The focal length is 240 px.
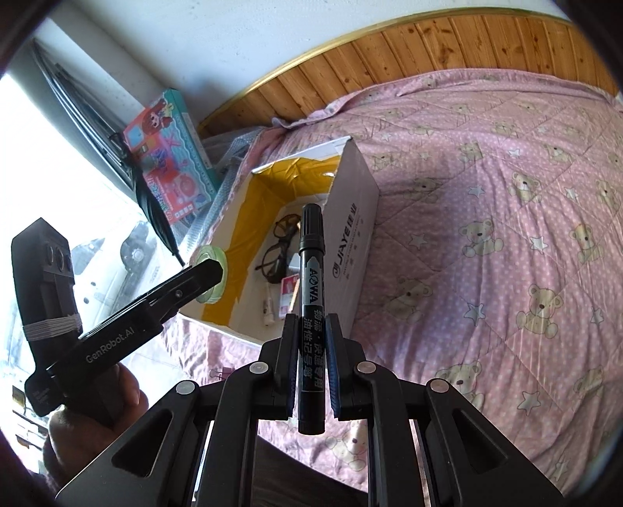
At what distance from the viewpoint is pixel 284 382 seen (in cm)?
7.2

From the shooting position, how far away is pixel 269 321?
0.372m

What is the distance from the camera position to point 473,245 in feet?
0.832

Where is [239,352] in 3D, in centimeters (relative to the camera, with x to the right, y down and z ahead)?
(-11.8, 16.0, 37.5)

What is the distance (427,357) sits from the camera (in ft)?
0.734

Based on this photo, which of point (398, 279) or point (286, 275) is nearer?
point (398, 279)

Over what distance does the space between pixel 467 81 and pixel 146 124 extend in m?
1.066

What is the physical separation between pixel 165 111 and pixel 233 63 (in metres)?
0.298

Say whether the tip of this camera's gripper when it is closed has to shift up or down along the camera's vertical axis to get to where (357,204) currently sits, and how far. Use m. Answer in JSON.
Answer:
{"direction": "up", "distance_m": 0.108}

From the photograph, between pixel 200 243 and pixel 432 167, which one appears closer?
pixel 432 167

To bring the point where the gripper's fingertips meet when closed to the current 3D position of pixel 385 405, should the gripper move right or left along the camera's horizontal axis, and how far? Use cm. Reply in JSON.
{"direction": "right", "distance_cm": 2.1}

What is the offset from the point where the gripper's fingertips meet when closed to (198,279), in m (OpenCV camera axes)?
(-0.073, -0.022, 0.016)

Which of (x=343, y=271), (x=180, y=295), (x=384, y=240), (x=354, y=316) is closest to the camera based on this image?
(x=180, y=295)

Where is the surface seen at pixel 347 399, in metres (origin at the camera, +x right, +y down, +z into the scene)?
(0.012, 0.045, 0.066)

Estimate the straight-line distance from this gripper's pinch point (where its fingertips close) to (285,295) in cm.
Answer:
24.3

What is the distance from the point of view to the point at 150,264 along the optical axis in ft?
12.200

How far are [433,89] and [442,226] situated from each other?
449 millimetres

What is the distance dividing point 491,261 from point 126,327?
34.3 cm

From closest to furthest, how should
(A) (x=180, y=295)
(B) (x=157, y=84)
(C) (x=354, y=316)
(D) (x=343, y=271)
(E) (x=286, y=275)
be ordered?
1. (A) (x=180, y=295)
2. (D) (x=343, y=271)
3. (C) (x=354, y=316)
4. (E) (x=286, y=275)
5. (B) (x=157, y=84)

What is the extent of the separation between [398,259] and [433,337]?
0.117 meters

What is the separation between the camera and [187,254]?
73.8cm

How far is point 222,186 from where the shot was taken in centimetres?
75.9

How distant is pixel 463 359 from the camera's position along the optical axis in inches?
7.83

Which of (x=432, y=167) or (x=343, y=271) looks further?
(x=432, y=167)

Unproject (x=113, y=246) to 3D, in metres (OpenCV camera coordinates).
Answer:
(-3.748, -0.233, 3.490)

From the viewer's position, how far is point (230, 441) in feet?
0.146

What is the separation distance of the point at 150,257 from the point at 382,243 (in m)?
4.599
